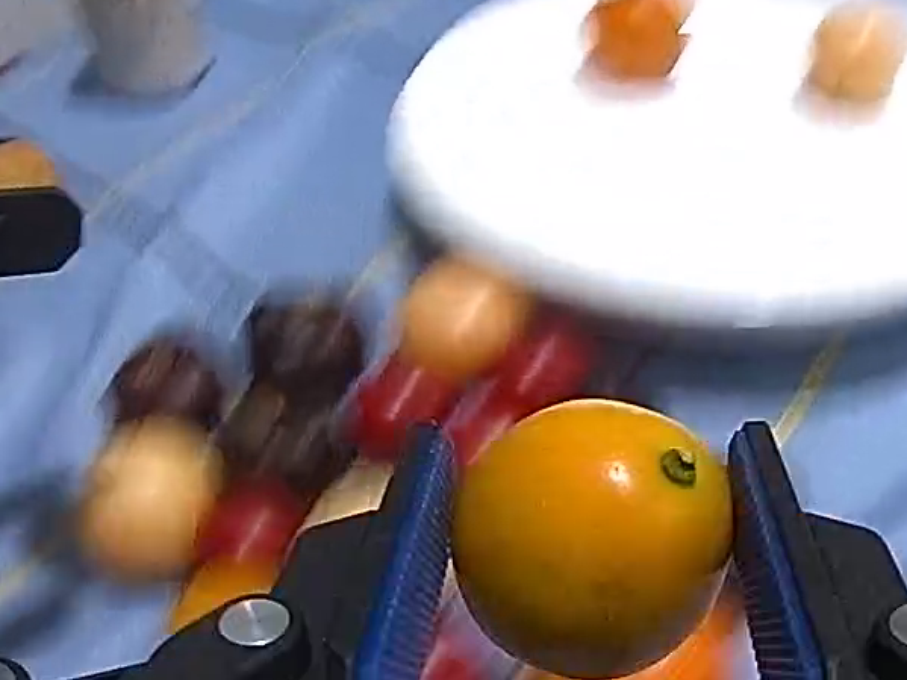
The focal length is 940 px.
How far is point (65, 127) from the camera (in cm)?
43.8
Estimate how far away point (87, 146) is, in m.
0.424
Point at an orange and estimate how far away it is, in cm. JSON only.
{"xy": [591, 523], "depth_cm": 10.6}
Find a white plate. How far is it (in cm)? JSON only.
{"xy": [718, 196], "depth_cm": 34.9}
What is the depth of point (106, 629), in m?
0.212
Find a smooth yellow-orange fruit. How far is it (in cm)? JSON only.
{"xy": [11, 168], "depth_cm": 18.2}
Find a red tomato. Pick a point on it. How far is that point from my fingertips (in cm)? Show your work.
Where the fingertips would meet: pixel (601, 471), depth ≈ 12.9 cm
Red tomato: pixel (398, 394), depth ≈ 25.4 cm
Forward = object depth − fingertip depth = 25.4 − 12.9 = 12.5 cm
Right of the fingertips ≈ -5.5 cm
Down from the fingertips ≈ 1.4 cm
Total distance = √(forward² + right² + down²) = √(12.5² + (-5.5)² + 1.4²) = 13.7 cm
